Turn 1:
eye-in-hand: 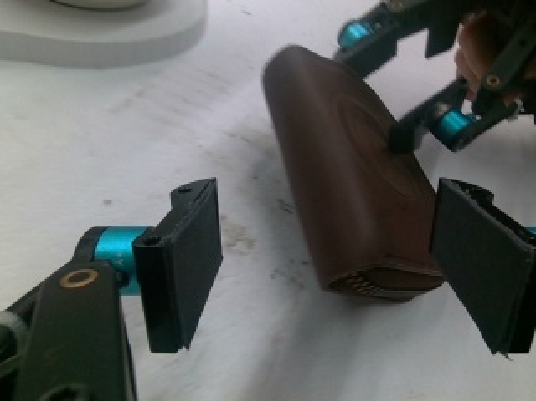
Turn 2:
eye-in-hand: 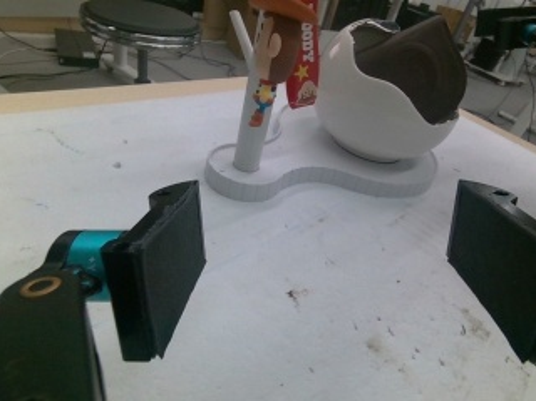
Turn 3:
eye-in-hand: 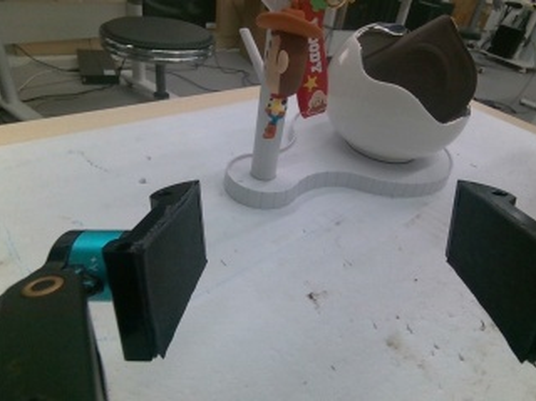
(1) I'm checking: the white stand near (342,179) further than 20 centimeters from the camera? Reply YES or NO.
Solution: YES
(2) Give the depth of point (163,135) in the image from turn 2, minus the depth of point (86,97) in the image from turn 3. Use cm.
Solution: -146.1 centimeters
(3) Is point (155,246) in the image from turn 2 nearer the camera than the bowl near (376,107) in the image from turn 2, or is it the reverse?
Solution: point (155,246) in the image from turn 2
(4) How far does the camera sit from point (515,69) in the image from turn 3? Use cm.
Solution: 366.0 centimeters
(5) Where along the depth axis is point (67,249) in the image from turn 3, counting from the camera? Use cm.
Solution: 8.2 centimeters
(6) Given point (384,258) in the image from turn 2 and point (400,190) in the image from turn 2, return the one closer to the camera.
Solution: point (384,258) in the image from turn 2
